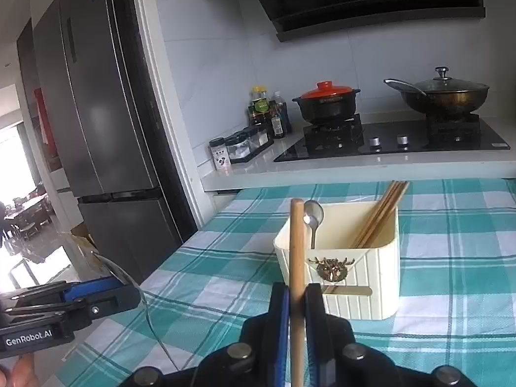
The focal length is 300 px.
(1) Would the robot find the red-lidded pot located at 328,104 narrow enough for its fingers, which open to 11 cm?
1) Yes 2) No
Solution: 2) No
(2) If the fridge located at 117,188 stays put, which way does the spoon located at 314,213 go to reach it, right or left?
1) right 2) left
Solution: 2) left
(3) If someone slid the spoon located at 314,213 over to the red-lidded pot located at 328,104, would it travel up or down in the frame?
1) down 2) up
Solution: 2) up
(4) Taking the fridge located at 117,188 as the fixed target, in which direction, right or left, must the red-lidded pot located at 328,104 travel within the frame?
1) left 2) right
Solution: 1) left
(5) For moving the fridge located at 117,188 to the red-lidded pot located at 328,104, state the direction in the image: up or down.
1) up 2) down
Solution: 1) up
